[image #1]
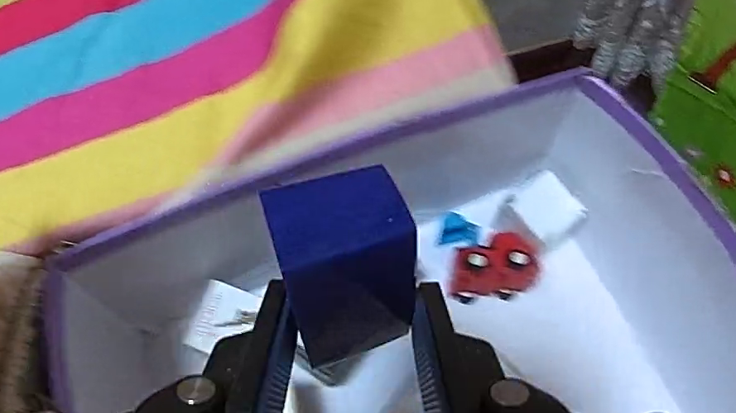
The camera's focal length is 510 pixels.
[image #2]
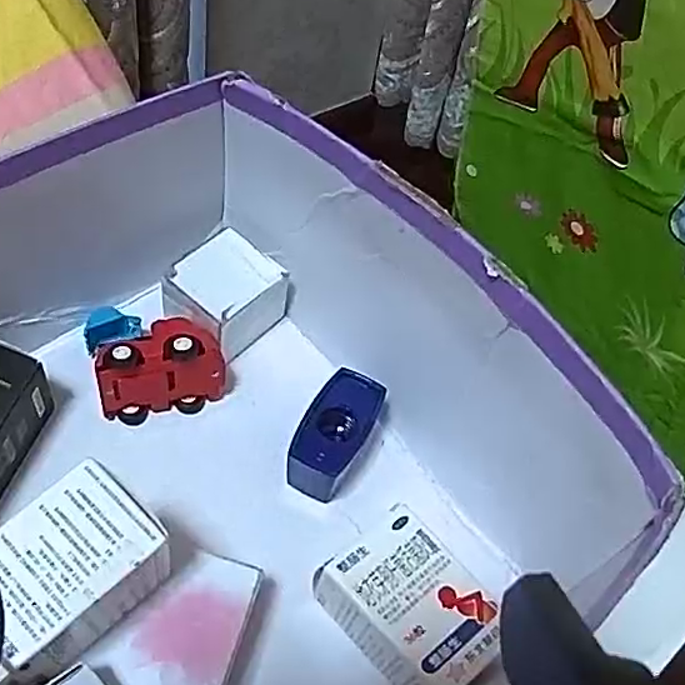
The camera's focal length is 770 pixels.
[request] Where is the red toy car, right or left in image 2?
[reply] Left.
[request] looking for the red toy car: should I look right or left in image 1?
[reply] Right.
